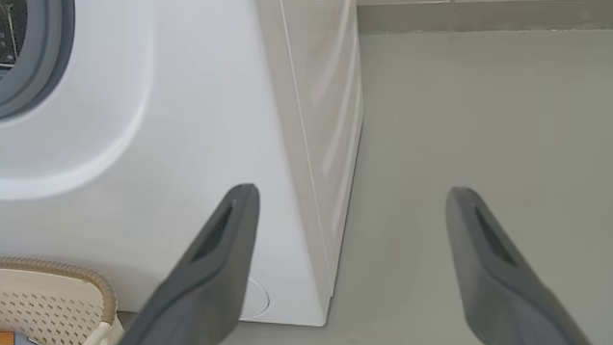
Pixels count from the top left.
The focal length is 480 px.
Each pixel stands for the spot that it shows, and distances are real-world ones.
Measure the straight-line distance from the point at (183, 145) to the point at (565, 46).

Roughly 0.877 meters.

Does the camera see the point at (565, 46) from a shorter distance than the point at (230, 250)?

No.

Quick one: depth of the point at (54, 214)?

Roughly 0.474 meters.

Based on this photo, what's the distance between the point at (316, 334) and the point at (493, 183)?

Roughly 0.330 meters.

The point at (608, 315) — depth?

Roughly 0.519 meters.

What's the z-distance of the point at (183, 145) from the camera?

Roughly 0.376 meters.

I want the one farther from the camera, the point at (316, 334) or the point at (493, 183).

The point at (493, 183).

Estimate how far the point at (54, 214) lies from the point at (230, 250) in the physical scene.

Roughly 0.447 meters.

